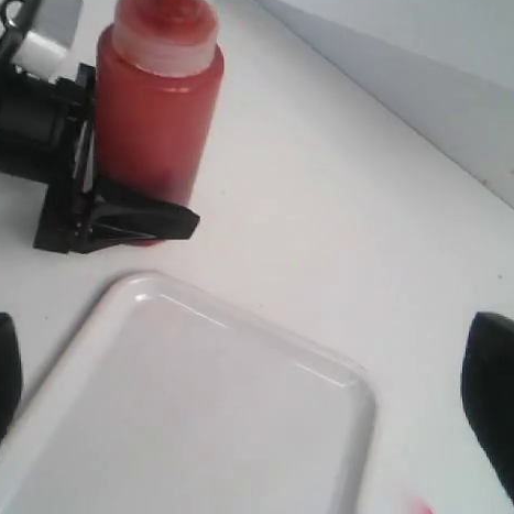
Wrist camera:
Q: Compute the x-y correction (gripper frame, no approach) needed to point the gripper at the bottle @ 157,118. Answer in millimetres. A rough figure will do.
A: 39 to the left, then 27 up
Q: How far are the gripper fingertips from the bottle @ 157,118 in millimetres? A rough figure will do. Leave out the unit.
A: 197
